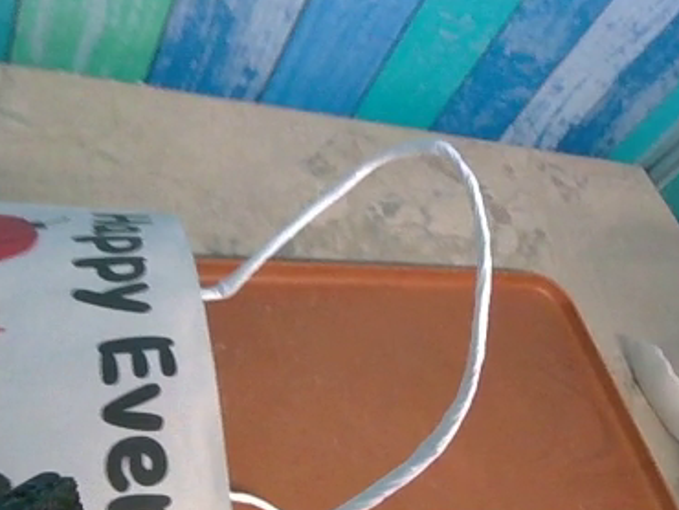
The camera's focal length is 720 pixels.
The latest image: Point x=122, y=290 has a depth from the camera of 207 mm.
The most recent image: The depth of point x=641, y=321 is 652 mm.
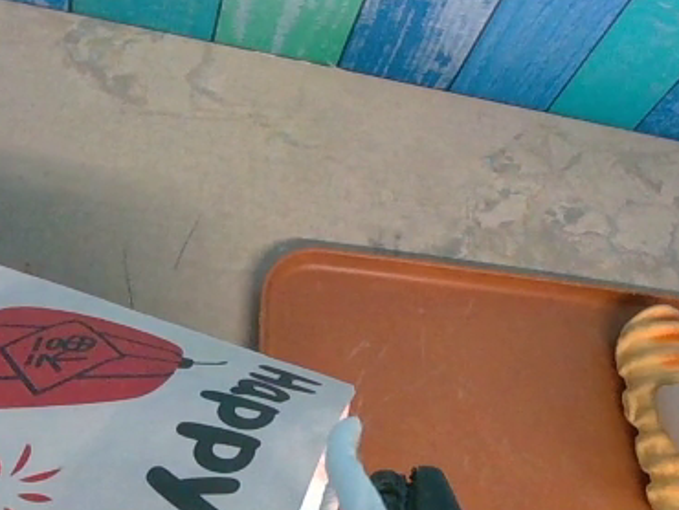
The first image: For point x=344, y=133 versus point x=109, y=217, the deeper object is point x=344, y=133.
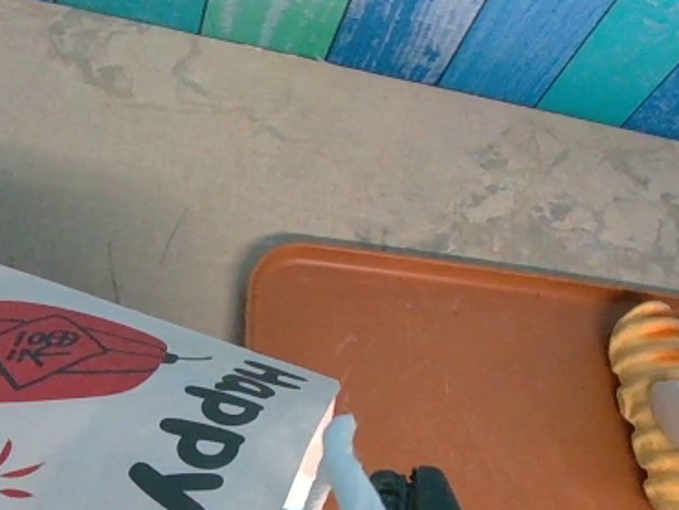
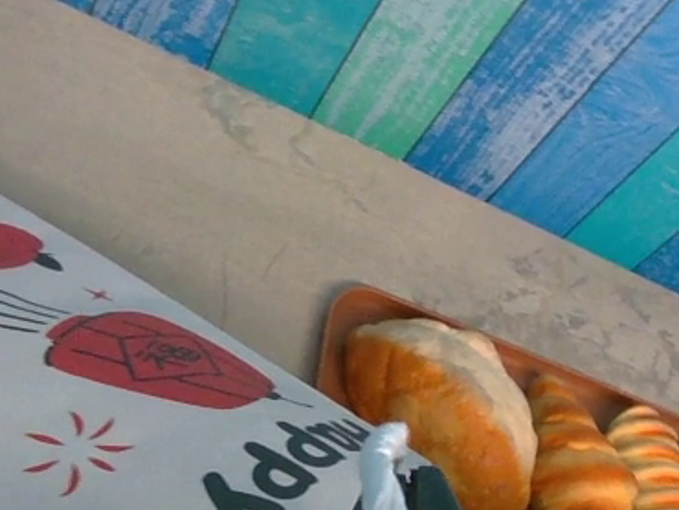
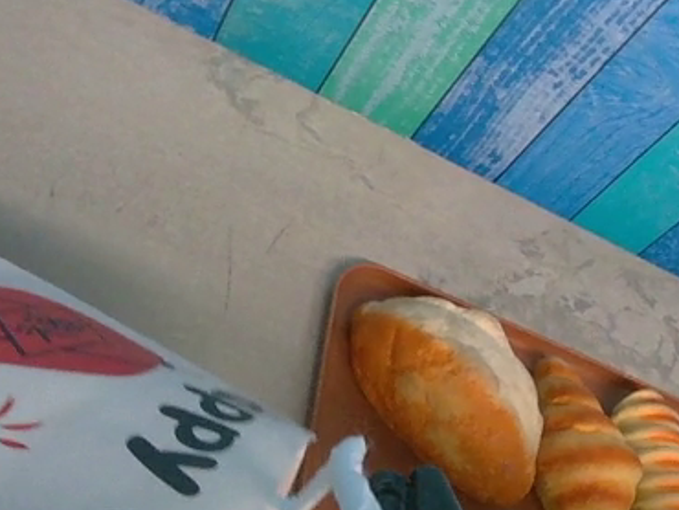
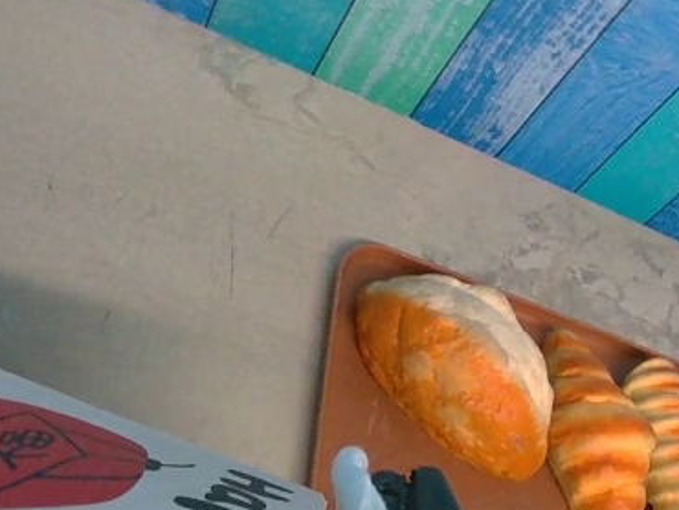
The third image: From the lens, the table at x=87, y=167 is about 417 mm away.
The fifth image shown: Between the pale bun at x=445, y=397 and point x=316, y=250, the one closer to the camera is the pale bun at x=445, y=397.
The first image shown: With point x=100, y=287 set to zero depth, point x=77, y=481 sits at -34 mm.
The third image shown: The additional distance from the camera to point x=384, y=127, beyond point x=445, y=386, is 94 mm.
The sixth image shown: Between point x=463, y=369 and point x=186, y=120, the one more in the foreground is point x=463, y=369.
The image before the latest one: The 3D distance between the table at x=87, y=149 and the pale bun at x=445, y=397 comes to 264 mm.
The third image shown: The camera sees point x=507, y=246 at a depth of 490 mm.
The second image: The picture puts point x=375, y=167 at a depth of 487 mm.
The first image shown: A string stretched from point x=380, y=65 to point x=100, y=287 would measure 462 mm.
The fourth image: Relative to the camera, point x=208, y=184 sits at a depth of 509 mm.
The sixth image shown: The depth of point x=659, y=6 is 547 mm.
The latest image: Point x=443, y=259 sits 535 mm from the camera.
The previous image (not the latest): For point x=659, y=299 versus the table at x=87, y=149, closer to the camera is the table at x=87, y=149.
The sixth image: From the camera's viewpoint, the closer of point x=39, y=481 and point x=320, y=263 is point x=39, y=481.
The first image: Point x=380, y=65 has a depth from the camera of 622 mm.
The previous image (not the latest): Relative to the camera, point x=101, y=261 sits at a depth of 415 mm.
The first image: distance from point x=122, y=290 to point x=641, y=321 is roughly 566 mm
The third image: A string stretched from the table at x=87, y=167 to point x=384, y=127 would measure 201 mm.
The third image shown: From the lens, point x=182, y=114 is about 458 mm away.
